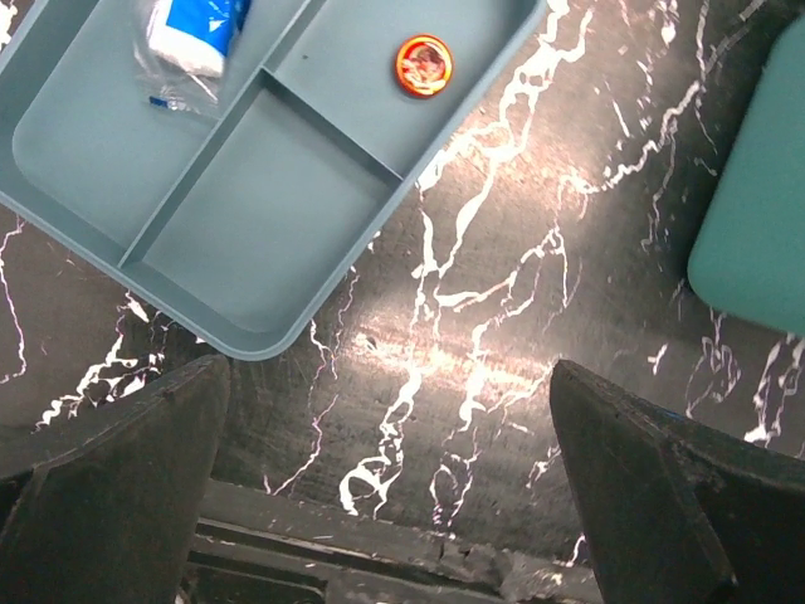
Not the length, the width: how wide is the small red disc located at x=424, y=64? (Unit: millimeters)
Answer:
approx. 26 mm
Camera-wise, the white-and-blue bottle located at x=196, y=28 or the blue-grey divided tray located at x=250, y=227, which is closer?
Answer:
the white-and-blue bottle
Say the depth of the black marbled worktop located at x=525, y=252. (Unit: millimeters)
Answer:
approx. 273 mm
